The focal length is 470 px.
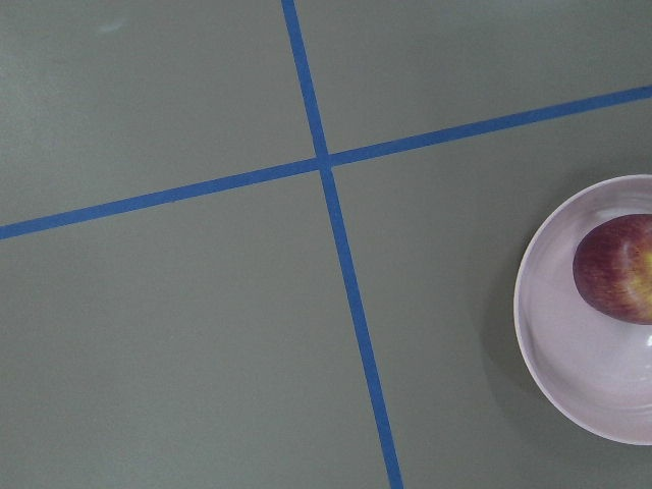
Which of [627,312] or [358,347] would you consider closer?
[627,312]

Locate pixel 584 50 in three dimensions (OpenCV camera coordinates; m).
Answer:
(0.209, -0.159, 0.381)

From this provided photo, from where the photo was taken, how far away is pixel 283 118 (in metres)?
0.377

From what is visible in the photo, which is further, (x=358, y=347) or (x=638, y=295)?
(x=358, y=347)

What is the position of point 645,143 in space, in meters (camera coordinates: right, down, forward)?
(0.257, -0.083, 0.379)

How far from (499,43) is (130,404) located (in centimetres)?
41.0

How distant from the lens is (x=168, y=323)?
1.217 ft

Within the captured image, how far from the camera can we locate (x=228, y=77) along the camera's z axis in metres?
0.378

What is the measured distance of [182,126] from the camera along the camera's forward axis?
0.376 m

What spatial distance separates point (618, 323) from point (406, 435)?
18.7 centimetres

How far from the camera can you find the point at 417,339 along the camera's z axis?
372mm

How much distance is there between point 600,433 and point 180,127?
39.3 centimetres

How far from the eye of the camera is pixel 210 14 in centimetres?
38.0

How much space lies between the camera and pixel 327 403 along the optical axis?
14.57 inches

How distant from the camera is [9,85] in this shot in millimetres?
376

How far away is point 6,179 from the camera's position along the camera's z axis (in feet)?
1.225

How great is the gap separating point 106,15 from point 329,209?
0.781ft

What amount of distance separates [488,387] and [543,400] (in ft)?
0.147

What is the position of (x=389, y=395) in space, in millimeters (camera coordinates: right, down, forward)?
(50, 117, 371)

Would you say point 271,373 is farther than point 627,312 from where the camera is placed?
Yes

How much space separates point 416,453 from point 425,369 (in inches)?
2.60
